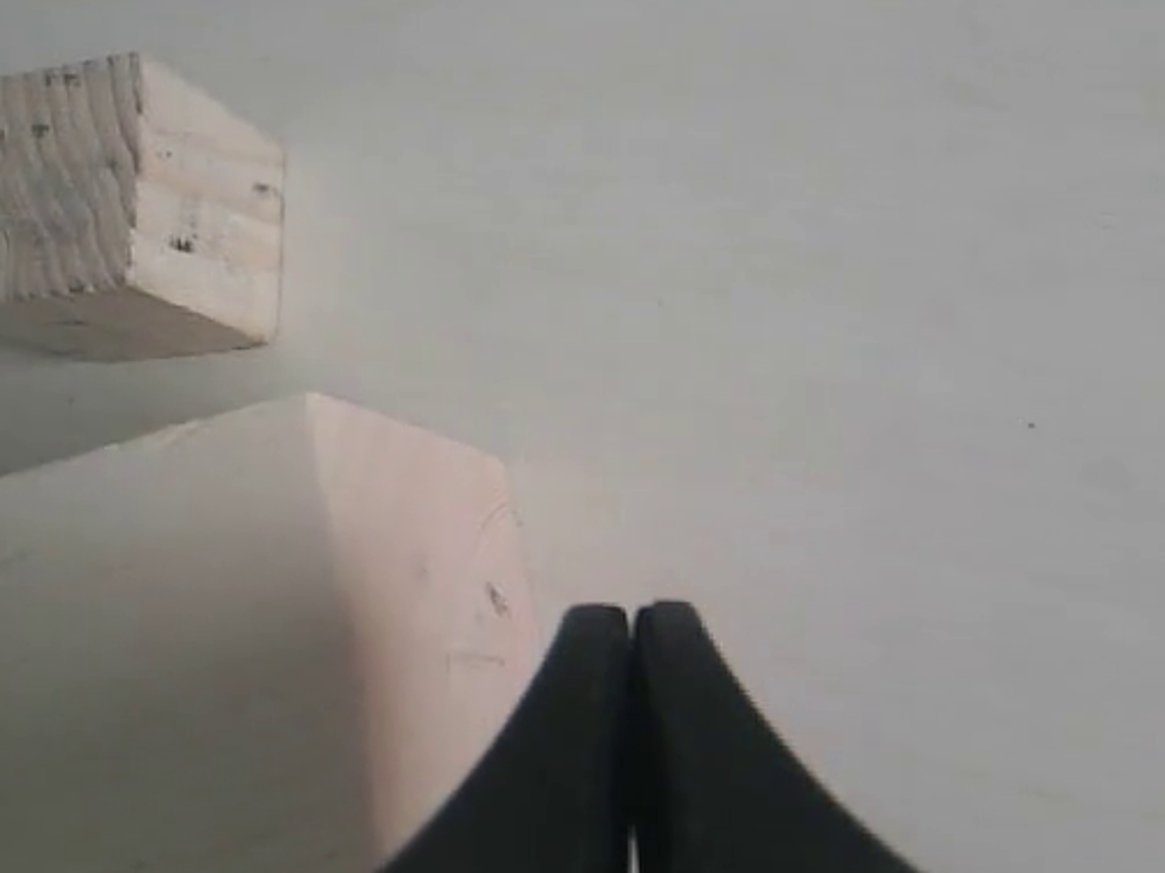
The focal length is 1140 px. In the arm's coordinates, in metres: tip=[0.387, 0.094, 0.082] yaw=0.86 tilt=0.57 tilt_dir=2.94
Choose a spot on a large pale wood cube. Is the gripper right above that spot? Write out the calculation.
Large pale wood cube: at (135, 649)
Where the gripper would land: (776, 622)
Error right in the image ≈ -0.084 m
Error up in the image ≈ -0.002 m
Image right, in the arm's axes = (cos(yaw), sin(yaw)) = (cos(0.86), sin(0.86)) = (0.652, 0.758)
Image up, in the arm's axes = (-sin(yaw), cos(yaw)) = (-0.758, 0.652)
Move = error right × image right + error up × image up = -0.084 × (0.652, 0.758) + (-0.002) × (-0.758, 0.652) = (-0.053, -0.065) m
Target = tip + move = (0.387, 0.094) + (-0.053, -0.065) = (0.334, 0.029) m
Distance to move = √((-0.053)² + (-0.065)²) = 0.084 m
Lined up (within 0.02 m)? 0.084 ≥ 0.02, so no
